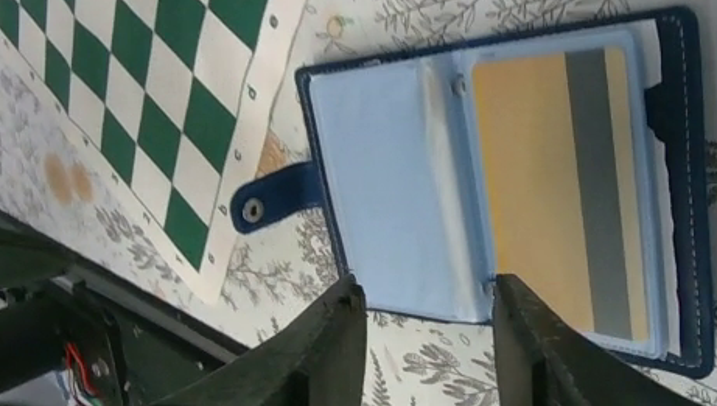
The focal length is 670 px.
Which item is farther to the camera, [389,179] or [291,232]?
[291,232]

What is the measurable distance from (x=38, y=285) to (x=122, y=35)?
0.273 m

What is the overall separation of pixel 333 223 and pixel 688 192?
0.148 meters

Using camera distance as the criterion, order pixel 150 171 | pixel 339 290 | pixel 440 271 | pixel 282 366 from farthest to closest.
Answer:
1. pixel 150 171
2. pixel 440 271
3. pixel 339 290
4. pixel 282 366

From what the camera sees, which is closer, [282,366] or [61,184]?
[282,366]

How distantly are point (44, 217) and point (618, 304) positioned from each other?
0.481 metres

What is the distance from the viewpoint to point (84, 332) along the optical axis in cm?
53.3

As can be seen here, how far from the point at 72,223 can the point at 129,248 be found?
82 millimetres

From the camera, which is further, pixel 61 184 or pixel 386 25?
pixel 61 184

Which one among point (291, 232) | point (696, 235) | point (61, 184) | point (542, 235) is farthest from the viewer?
point (61, 184)

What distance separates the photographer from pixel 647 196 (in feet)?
0.576

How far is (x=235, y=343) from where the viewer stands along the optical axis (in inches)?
15.59

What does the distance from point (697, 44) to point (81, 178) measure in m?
0.414

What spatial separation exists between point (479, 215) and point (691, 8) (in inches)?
3.66

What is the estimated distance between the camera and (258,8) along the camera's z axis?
0.957 feet

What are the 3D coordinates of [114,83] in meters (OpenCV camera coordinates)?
(-0.139, -0.069, 0.403)

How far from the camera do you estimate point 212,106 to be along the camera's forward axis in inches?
13.29

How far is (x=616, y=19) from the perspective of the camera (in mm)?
178

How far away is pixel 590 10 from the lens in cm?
18.9

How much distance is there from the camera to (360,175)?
0.260m

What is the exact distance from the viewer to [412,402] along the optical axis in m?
0.297

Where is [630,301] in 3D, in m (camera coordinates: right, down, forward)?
(0.079, 0.028, 0.187)

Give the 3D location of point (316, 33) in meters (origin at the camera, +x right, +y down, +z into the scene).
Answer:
(-0.016, -0.068, 0.274)
